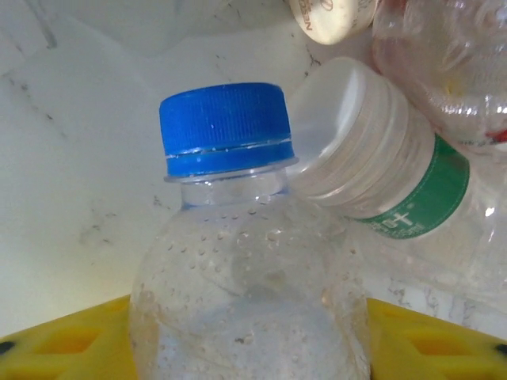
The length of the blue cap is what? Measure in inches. 1 in
